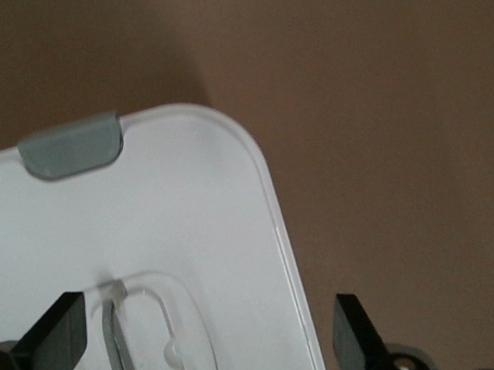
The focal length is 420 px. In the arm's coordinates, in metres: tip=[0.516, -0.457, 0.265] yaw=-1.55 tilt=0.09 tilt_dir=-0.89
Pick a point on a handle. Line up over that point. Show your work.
Handle: pixel (187, 353)
Where the gripper would land: (208, 247)
Offset right in the picture: about -0.015 m
Offset up in the picture: about -0.072 m
Picture right, in the arm's axes = (cos(yaw), sin(yaw)) = (cos(-1.55), sin(-1.55)) = (0.021, -1.000)
Picture up, in the arm's axes = (-sin(yaw), cos(yaw)) = (1.000, 0.021)
Move = offset right * picture right + offset up * picture up = -0.015 * (0.021, -1.000) + (-0.072) * (1.000, 0.021) = (-0.072, 0.013) m
Goal = tip + move = (0.516, -0.457) + (-0.072, 0.013) = (0.444, -0.444) m
Length of the move = sqrt((-0.072)^2 + 0.013^2) = 0.073 m
Already lined up (within 0.02 m)? 0.073 >= 0.02, so no
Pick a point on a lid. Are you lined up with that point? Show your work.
Lid: pixel (169, 233)
Where the gripper would land: (208, 247)
Offset right in the picture: about -0.026 m
Offset up in the picture: about 0.011 m
Picture right, in the arm's axes = (cos(yaw), sin(yaw)) = (cos(-1.55), sin(-1.55)) = (0.021, -1.000)
Picture up, in the arm's axes = (-sin(yaw), cos(yaw)) = (1.000, 0.021)
Move = offset right * picture right + offset up * picture up = -0.026 * (0.021, -1.000) + 0.011 * (1.000, 0.021) = (0.010, 0.026) m
Goal = tip + move = (0.516, -0.457) + (0.010, 0.026) = (0.526, -0.431) m
Length of the move = sqrt(0.010^2 + 0.026^2) = 0.028 m
Lined up (within 0.02 m)? 0.028 >= 0.02, so no
